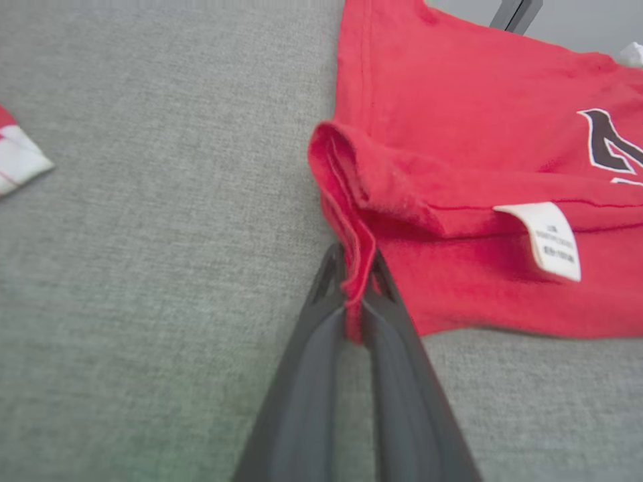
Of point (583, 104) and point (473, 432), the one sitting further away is point (583, 104).
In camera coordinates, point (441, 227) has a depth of 4.4 in.
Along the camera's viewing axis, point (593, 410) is 3.7 in out.
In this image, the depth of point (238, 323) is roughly 3.8 in.
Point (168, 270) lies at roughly 4.1 in from the camera.
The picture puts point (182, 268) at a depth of 4.1 in.
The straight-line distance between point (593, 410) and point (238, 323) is 4.5 in.
